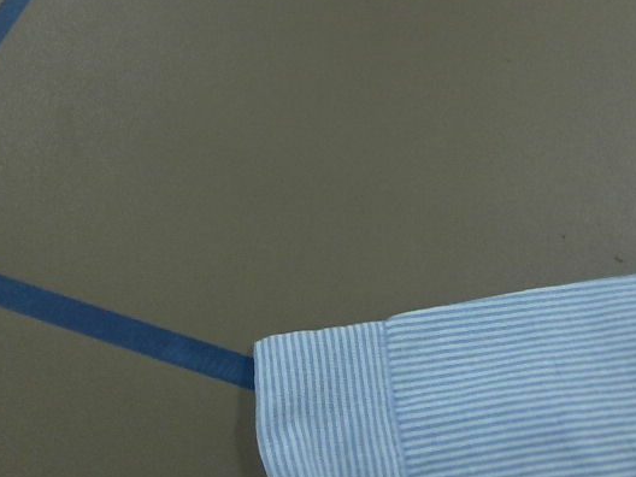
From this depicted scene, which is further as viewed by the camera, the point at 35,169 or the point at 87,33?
the point at 87,33

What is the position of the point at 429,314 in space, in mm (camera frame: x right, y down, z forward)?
(37, 25, 188)

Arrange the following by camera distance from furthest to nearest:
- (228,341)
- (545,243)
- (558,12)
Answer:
1. (558,12)
2. (545,243)
3. (228,341)

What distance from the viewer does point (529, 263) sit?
202 mm

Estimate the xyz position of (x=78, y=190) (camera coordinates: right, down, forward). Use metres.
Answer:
(-0.086, -0.017, 0.198)

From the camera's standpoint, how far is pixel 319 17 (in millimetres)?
239

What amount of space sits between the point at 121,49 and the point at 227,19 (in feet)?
0.149

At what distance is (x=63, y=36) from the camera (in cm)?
22.3

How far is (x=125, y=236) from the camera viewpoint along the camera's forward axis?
0.193 metres

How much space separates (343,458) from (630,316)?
11.0cm

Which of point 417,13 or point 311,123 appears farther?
point 417,13

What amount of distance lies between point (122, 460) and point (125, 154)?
0.106 meters

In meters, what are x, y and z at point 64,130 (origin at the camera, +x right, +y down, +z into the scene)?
(-0.095, -0.040, 0.206)

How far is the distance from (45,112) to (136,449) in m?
0.129

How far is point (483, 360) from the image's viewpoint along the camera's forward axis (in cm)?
18.3

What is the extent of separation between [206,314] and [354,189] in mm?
71

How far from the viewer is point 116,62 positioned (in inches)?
8.69

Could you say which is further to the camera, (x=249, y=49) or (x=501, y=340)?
(x=249, y=49)

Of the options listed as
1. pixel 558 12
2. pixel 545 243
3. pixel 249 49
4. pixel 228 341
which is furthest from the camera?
pixel 558 12

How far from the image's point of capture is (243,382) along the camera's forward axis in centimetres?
17.7

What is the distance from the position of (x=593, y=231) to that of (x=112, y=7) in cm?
21.1

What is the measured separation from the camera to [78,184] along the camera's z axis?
0.198 meters

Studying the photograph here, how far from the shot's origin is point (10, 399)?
0.553 ft
